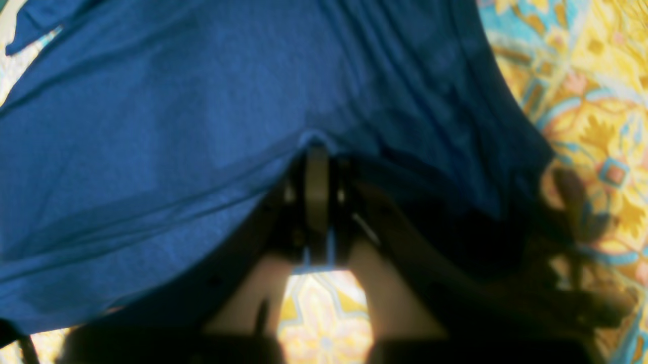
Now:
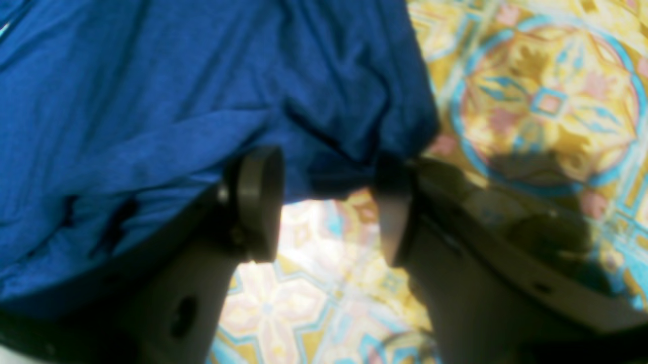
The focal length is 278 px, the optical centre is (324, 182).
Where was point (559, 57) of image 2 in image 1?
[622, 130]
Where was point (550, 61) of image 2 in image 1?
[615, 133]
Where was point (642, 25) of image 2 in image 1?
out of view
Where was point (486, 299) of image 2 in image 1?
on the gripper
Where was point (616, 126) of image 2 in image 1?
out of view
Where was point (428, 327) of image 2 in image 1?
out of view
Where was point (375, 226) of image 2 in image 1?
hidden
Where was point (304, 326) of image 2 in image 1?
out of view
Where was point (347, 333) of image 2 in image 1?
out of view
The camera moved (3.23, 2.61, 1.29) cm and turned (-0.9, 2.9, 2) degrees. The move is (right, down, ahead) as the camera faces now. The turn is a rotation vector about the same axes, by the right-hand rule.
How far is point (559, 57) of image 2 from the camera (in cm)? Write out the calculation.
Same point in image 1: (622, 130)
Lens distortion: small
Corrected for the turn = (622, 130) rotated by (0.9, -2.9, -2) degrees = (592, 119)
Disparity in y = 119 - 57 = 62 px
Pixels from centre = 119 - 182 = -63 px
Depth = (focal length * move down - pixels from centre * move ahead) / disparity = (278 * 2.61 - (-63) * 1.29) / 62 = (725.58 - (-81.27)) / 62 = 806.85 / 62 = 13.0 cm
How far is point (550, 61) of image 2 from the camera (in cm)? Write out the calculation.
Same point in image 1: (615, 133)
Lens distortion: small
Corrected for the turn = (615, 133) rotated by (0.9, -2.9, -2) degrees = (586, 122)
Disparity in y = 122 - 61 = 61 px
Pixels from centre = 122 - 182 = -60 px
Depth = (focal length * move down - pixels from centre * move ahead) / disparity = (278 * 2.61 - (-60) * 1.29) / 61 = (725.58 - (-77.4)) / 61 = 802.98 / 61 = 13.2 cm
